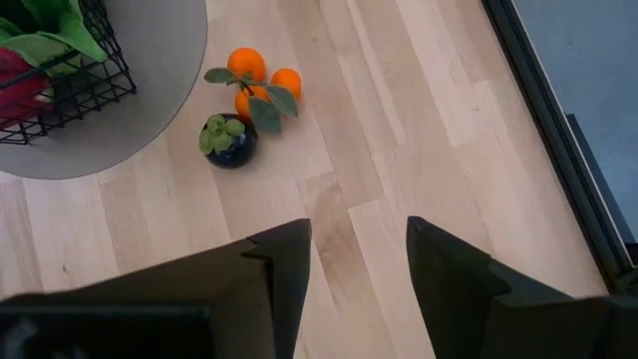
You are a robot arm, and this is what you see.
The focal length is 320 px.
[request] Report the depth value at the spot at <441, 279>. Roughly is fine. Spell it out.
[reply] Three inches.
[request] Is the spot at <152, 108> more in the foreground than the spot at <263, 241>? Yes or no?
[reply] No.
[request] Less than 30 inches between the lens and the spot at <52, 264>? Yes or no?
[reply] Yes.
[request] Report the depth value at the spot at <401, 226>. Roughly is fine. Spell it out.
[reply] Fourteen inches.
